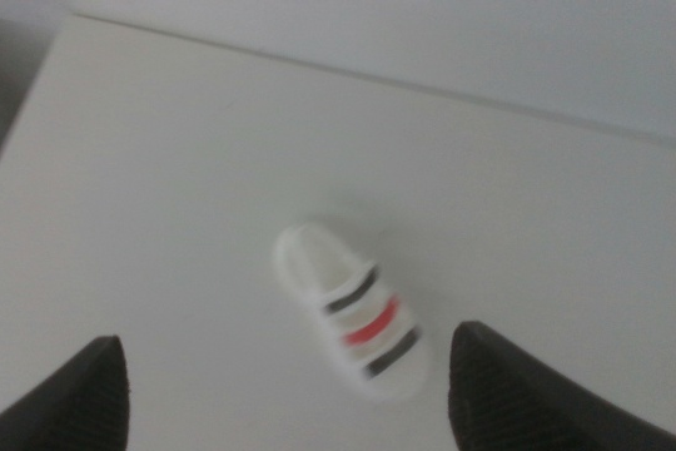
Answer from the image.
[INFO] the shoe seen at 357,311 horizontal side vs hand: right
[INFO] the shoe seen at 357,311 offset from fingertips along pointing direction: 0.195 m
